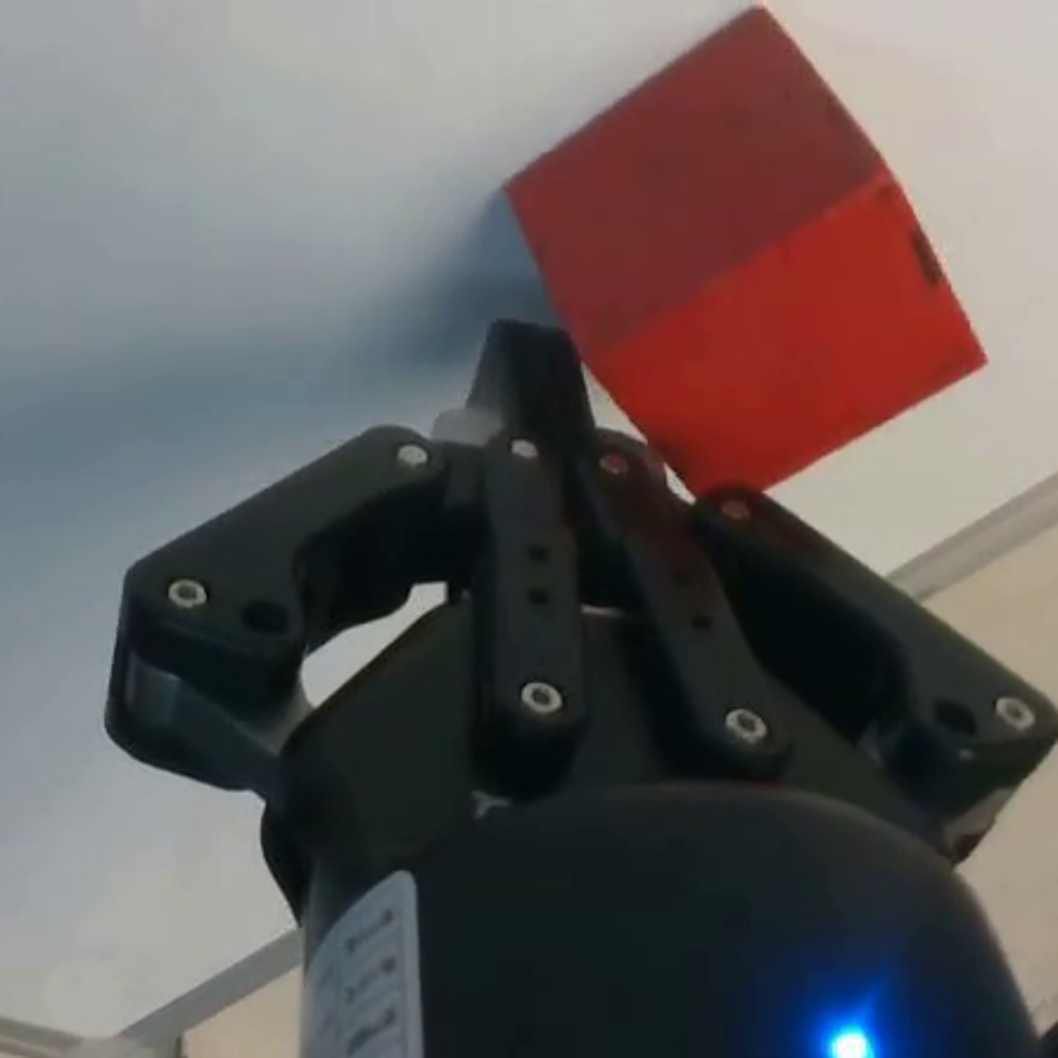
Q: Hey, how wide's the cube?
A: Approximately 51mm.
Q: How far away does the cube sit from the point where this was shot?
A: Approximately 193mm.
